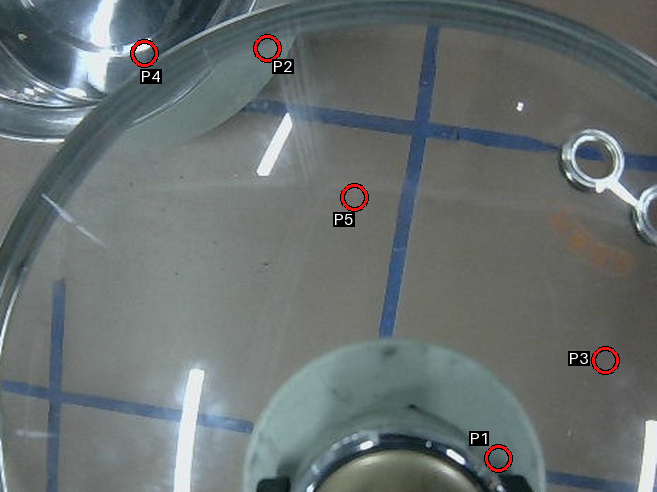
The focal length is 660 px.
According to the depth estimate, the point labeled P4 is 0.42 meters from the camera.
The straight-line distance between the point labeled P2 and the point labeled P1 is 0.12 meters.
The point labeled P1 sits 0.15 meters from the camera.
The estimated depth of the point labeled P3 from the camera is 0.46 meters.
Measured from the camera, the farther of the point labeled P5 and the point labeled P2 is the point labeled P5.
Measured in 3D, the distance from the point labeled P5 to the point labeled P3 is 0.21 meters.
